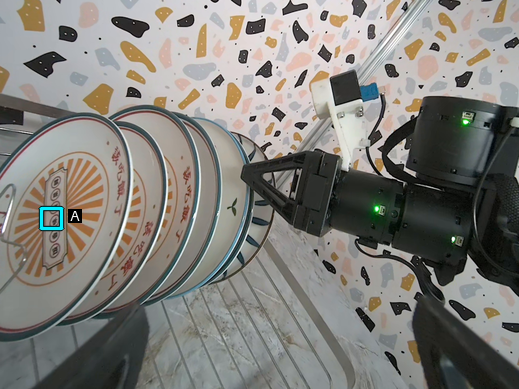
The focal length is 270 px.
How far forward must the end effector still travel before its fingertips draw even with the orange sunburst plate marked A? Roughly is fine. Roughly 14 centimeters.
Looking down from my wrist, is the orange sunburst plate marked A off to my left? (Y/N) Y.
